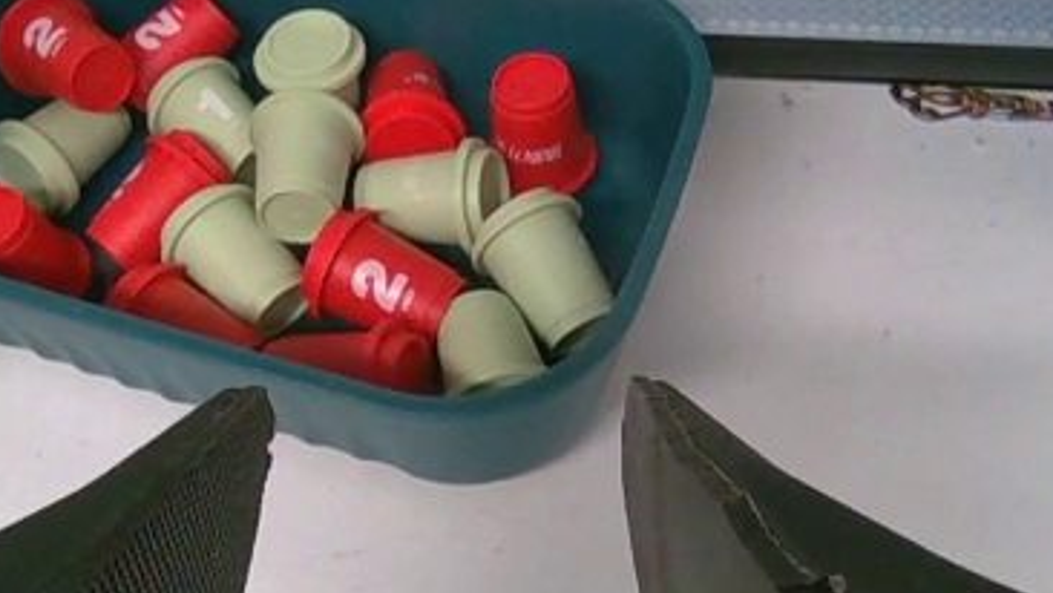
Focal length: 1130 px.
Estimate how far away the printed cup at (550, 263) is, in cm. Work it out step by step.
True size ≈ 2.8 cm
Endpoints: (512, 298), (583, 235)
Size in the image = √((583 - 512)² + (298 - 235)²) = 95 px
Distance = focal length × true size / size in the image = 1130 × 2.8 / 95 = 33.3 cm
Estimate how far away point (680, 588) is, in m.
0.11
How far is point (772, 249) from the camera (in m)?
0.36
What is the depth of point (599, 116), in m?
0.37
